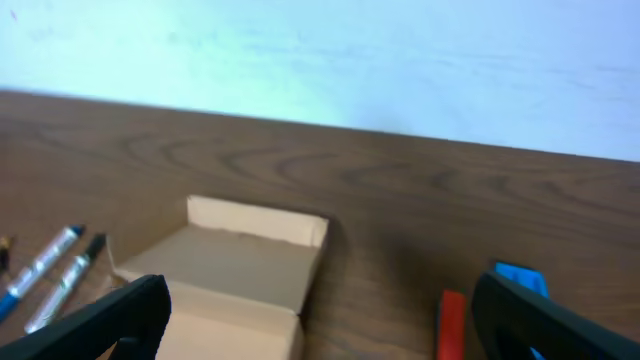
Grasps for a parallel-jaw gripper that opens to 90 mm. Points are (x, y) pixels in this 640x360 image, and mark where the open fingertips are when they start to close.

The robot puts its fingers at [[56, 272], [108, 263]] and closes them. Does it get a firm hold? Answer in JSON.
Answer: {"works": true}

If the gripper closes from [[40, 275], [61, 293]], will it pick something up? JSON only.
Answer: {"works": false, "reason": "finger_hits_object"}

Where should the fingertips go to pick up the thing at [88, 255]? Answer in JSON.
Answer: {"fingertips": [[57, 278], [99, 276]]}

